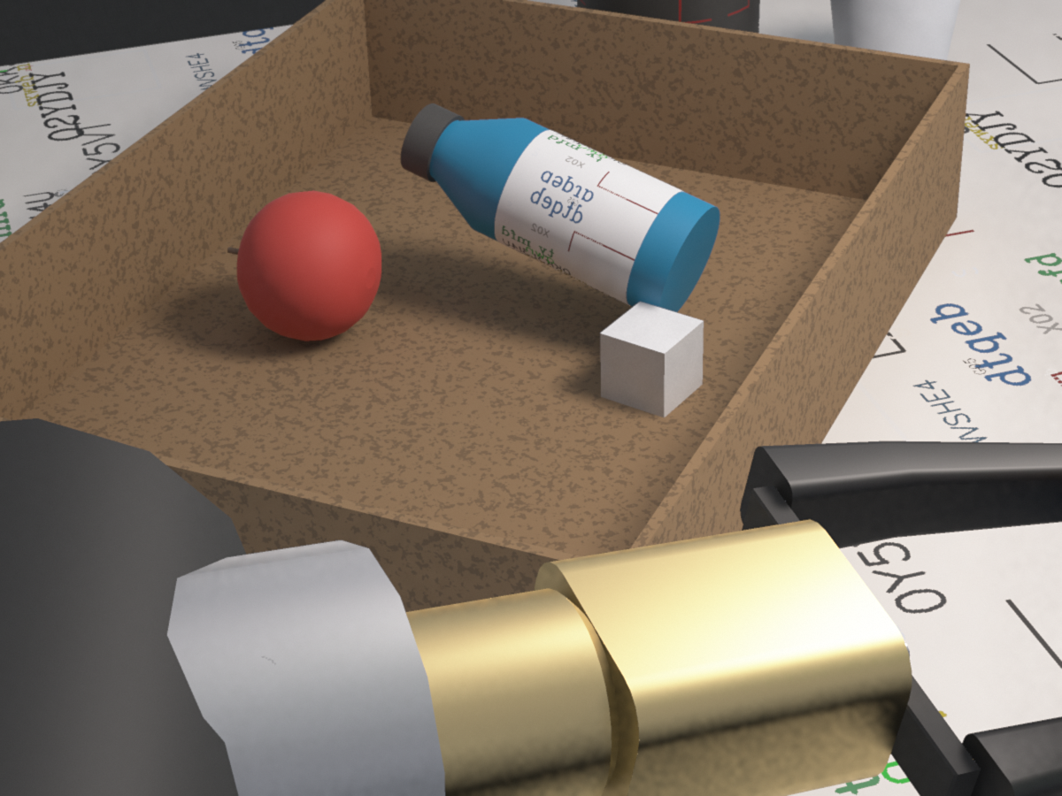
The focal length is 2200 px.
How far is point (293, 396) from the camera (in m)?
0.875
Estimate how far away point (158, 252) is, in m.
0.938
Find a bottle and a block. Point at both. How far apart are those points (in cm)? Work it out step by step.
Bottle: pixel (566, 205), depth ≈ 87.1 cm
Block: pixel (651, 359), depth ≈ 84.4 cm
Gap across the image ≈ 6.9 cm
Depth gap = 87.1 - 84.4 = 2.7 cm
Straight-line distance = √(gap across the image² + depth gap²) = √(6.9² + 2.7²) = 7.4 cm
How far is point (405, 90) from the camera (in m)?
1.081
